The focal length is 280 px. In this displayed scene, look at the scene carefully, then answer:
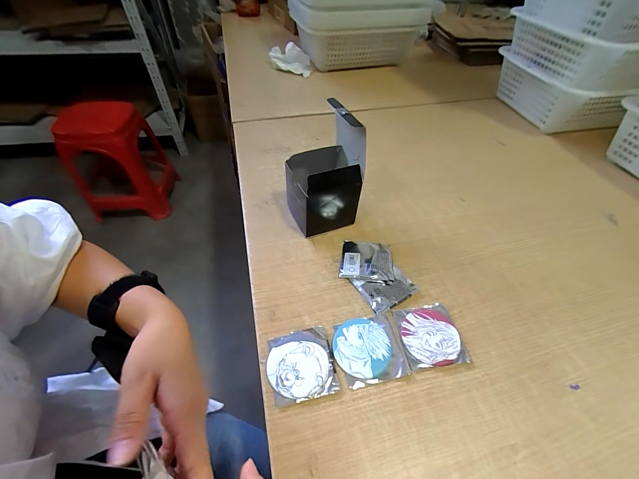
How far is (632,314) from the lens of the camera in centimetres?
35.1

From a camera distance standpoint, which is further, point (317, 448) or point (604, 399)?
point (604, 399)

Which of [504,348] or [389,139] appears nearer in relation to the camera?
[504,348]

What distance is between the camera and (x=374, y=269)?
1.199 feet

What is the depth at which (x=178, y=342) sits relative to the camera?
227 millimetres

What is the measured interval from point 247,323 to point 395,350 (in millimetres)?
876

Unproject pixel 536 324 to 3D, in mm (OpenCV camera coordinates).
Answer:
(263, 103, 338)

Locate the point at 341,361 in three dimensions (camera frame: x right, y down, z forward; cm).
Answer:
(2.3, 12.9, 29.7)

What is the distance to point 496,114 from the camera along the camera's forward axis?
2.240 ft

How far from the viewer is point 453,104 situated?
0.703 meters

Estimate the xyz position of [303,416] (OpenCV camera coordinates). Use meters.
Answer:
(-0.015, 0.170, 0.268)

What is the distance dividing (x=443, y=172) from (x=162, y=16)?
6.599 feet

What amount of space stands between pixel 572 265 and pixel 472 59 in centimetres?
78.8

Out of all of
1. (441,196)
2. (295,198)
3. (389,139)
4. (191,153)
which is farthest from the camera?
(191,153)

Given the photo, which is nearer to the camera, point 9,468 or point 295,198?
point 9,468

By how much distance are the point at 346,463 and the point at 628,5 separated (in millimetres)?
782

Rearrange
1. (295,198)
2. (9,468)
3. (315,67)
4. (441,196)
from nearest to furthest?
(9,468)
(295,198)
(441,196)
(315,67)

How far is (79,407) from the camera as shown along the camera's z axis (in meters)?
0.307

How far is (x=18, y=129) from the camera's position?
5.106 feet

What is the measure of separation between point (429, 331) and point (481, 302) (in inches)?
3.57

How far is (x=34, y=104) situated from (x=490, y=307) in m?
2.370

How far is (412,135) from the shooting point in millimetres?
620

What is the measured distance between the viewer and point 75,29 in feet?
4.153
